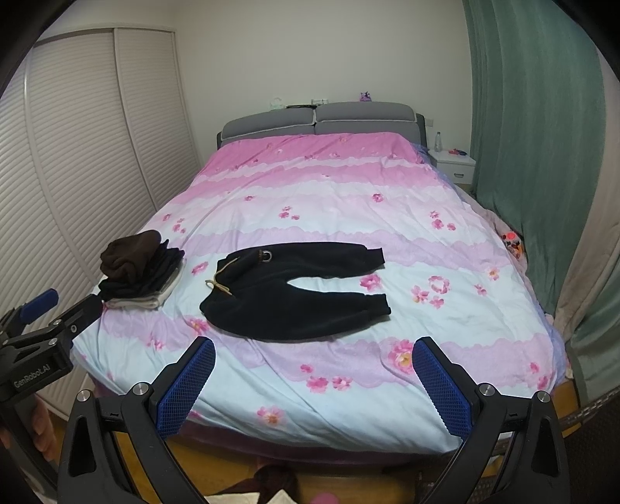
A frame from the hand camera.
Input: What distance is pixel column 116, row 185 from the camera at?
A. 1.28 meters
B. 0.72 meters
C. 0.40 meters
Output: A. 1.28 meters
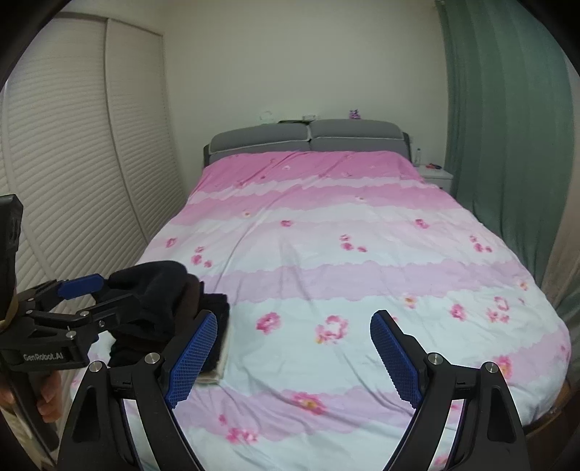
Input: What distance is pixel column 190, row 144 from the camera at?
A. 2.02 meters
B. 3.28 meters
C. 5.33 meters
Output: A. 2.02 meters
